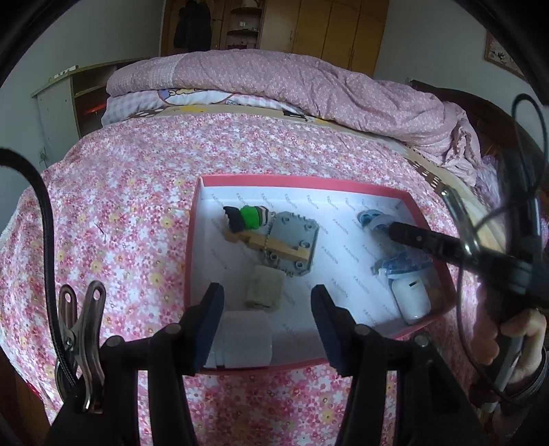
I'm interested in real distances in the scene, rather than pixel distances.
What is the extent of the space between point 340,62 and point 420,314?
10.168 feet

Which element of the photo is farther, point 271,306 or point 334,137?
point 334,137

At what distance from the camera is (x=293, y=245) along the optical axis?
19.5cm

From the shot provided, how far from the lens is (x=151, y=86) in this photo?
501 millimetres

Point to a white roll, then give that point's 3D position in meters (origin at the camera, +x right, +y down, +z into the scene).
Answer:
[244,336], at (-0.013, 0.059, 0.112)

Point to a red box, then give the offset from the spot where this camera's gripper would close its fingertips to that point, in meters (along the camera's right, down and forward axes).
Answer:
[192,240], offset (-0.060, -0.030, 0.035)

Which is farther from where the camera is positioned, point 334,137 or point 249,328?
point 334,137

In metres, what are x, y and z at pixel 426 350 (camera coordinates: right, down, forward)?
(0.062, 0.044, 0.054)

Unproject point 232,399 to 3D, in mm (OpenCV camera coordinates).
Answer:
(-24, 121, 119)

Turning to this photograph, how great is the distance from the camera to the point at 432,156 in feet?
2.123

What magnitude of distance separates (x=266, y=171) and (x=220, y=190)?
8.0 centimetres

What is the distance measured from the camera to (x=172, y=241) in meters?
0.186

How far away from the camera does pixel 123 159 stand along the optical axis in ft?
0.835

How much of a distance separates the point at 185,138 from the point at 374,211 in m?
0.327

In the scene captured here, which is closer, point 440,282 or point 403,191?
point 440,282

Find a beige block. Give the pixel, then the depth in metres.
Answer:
(264, 288), 0.148 metres

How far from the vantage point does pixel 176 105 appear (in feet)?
1.849

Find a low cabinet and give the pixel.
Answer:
[69, 103]

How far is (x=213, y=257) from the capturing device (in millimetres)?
181

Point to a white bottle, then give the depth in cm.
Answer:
[412, 295], 16.9 cm

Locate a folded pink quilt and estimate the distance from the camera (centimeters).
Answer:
(309, 82), 58.0 centimeters

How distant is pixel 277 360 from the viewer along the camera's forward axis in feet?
0.462

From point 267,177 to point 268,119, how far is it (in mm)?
333
